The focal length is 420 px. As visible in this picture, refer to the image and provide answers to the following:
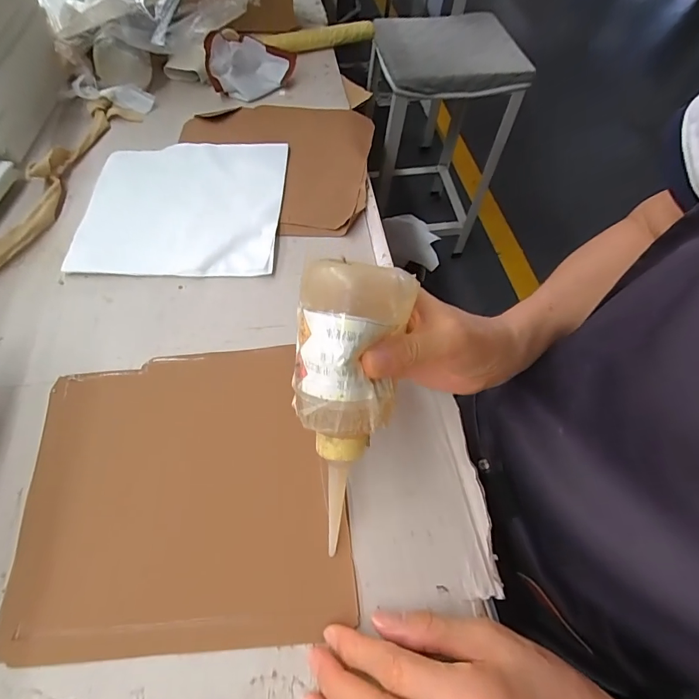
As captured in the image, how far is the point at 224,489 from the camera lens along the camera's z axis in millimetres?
292

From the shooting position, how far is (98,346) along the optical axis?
13.23 inches

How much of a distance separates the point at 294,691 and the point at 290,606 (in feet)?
0.132

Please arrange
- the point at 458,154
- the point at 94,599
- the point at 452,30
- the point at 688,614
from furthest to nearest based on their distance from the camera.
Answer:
the point at 458,154
the point at 452,30
the point at 94,599
the point at 688,614

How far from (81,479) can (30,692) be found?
0.120 metres

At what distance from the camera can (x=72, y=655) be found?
23.4cm

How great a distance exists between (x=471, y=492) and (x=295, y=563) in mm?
125

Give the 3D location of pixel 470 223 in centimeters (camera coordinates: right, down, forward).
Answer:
(37.5, -40.0, 136.2)

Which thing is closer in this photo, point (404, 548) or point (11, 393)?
point (404, 548)

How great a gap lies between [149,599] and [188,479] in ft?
0.249

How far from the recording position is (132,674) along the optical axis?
0.232 m

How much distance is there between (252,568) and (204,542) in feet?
0.122

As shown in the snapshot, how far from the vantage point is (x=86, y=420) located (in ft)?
1.007

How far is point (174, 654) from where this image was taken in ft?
0.781

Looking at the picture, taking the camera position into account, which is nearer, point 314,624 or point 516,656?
point 516,656

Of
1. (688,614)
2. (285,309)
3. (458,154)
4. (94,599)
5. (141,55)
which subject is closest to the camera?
(688,614)

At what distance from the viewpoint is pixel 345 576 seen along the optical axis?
263 mm

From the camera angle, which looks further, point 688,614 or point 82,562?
point 82,562

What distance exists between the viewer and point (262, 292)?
37.2 centimetres

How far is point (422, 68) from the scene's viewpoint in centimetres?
98.2

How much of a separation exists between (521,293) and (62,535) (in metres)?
1.694

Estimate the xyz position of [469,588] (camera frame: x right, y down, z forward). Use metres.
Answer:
(0.071, 0.146, 0.264)

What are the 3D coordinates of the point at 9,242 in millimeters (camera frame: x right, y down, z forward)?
(-331, -103, 371)
